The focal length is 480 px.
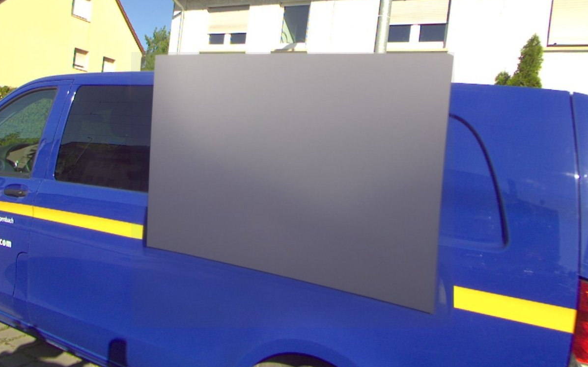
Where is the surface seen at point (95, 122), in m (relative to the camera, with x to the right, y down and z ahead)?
(-1.15, -0.34, 2.72)

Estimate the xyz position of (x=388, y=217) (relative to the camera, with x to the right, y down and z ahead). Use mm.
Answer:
(354, 122, 1873)

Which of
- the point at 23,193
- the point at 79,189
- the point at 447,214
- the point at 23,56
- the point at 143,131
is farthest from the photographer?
the point at 23,56

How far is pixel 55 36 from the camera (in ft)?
75.0

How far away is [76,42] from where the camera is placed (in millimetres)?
23893

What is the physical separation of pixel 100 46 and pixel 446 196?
26.8 m

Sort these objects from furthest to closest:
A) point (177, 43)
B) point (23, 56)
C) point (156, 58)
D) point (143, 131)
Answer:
point (156, 58) → point (23, 56) → point (177, 43) → point (143, 131)

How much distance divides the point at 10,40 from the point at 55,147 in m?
22.3

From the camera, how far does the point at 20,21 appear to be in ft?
69.6

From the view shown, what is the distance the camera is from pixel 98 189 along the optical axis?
255 centimetres

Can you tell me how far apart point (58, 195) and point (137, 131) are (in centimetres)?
68

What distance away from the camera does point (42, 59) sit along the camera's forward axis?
2237cm

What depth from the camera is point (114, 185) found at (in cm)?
247

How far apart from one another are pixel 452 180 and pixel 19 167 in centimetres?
278

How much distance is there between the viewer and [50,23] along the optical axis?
22.5 meters

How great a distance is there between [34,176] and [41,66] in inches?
901

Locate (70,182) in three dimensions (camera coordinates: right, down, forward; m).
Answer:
(-1.25, -0.01, 2.64)

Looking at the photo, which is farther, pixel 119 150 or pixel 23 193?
pixel 23 193

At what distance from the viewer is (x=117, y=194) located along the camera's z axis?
2.47 metres

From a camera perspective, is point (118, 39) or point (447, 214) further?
point (118, 39)

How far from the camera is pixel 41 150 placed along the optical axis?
9.37ft

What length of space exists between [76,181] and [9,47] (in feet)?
74.0

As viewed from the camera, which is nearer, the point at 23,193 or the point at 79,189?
the point at 79,189
